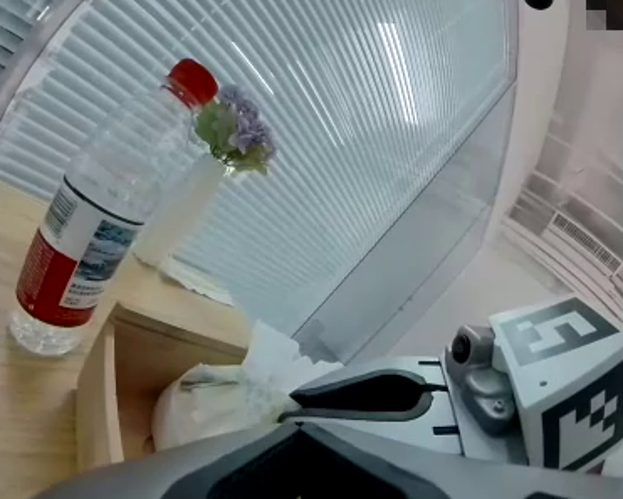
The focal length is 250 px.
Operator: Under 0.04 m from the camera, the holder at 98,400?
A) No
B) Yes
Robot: A) No
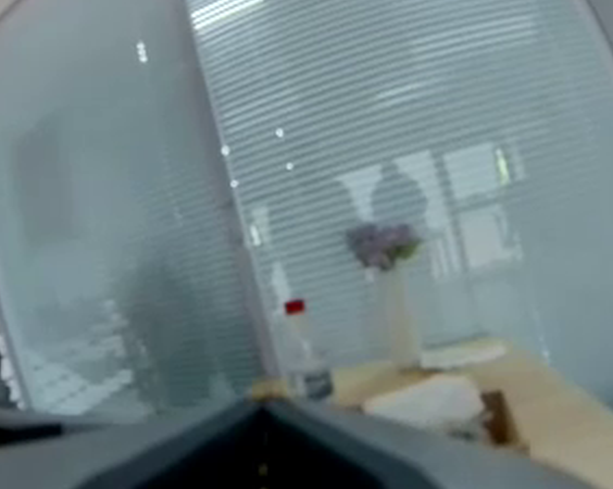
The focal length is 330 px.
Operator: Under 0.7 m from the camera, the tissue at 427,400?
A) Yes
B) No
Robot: A) Yes
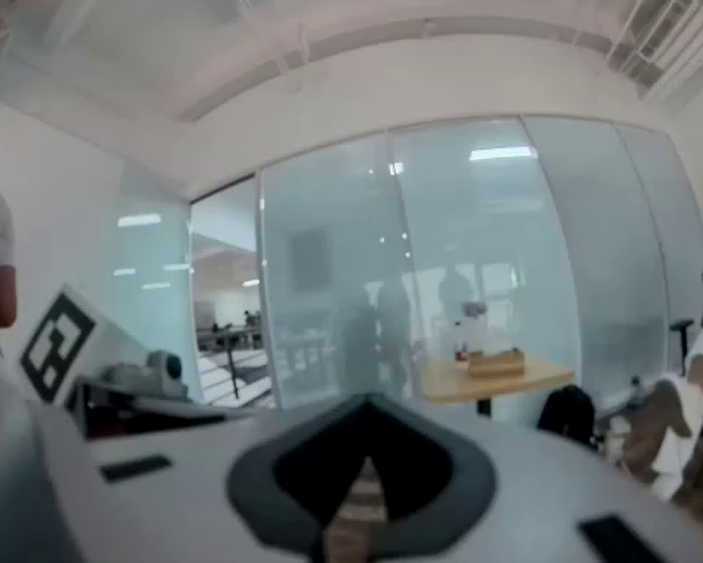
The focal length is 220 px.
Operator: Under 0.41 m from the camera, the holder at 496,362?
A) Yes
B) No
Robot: B) No
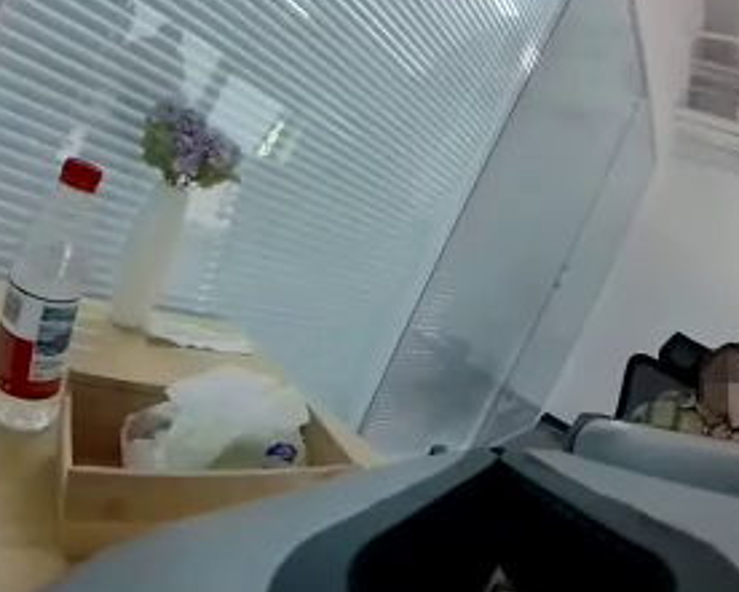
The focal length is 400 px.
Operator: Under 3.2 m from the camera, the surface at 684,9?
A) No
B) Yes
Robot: B) Yes
